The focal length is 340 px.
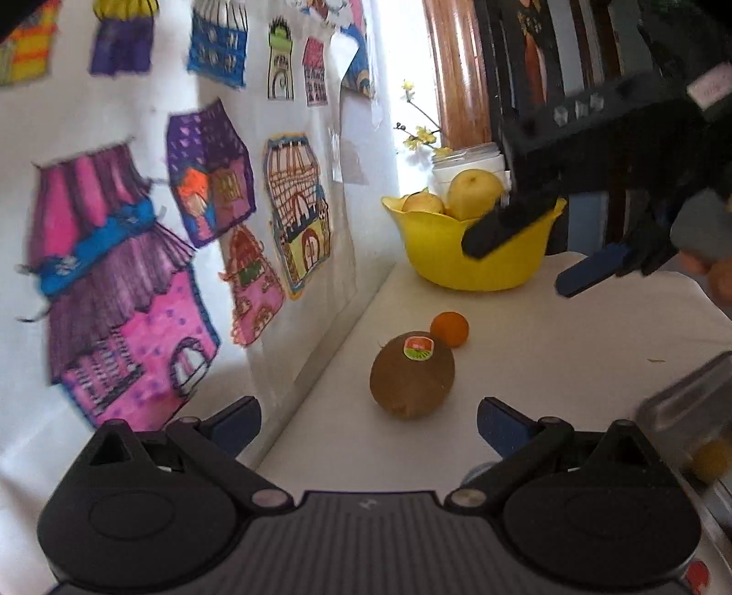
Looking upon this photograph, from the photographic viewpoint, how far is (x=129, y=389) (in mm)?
105

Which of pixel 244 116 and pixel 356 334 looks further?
pixel 356 334

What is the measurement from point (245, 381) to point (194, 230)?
0.259 ft

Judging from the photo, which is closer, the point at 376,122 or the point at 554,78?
the point at 376,122

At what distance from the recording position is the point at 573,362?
0.807ft

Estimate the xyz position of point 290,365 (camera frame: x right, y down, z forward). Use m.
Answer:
(-0.050, 0.029, 0.209)

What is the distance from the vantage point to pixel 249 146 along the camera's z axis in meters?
0.160

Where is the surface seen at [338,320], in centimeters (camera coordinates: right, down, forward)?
(-2.7, 0.2, 29.7)

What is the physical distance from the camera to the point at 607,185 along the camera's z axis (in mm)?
105

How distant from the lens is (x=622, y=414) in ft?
0.609

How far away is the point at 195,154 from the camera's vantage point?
0.124 metres

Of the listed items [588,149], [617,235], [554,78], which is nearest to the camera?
[588,149]

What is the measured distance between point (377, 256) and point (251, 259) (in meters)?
0.239

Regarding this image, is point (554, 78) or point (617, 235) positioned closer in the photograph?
point (554, 78)

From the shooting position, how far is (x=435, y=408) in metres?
0.209

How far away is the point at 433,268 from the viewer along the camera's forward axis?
367 mm

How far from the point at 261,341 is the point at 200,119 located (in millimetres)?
119

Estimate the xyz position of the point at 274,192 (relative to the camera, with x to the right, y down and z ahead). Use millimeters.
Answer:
(-56, -75, 186)

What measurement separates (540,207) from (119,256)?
0.542 ft

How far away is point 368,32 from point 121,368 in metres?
0.457

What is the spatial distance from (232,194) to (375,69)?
334mm

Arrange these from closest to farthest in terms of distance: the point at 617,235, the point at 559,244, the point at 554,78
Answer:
the point at 554,78 < the point at 559,244 < the point at 617,235

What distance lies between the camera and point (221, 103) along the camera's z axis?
13.2 centimetres
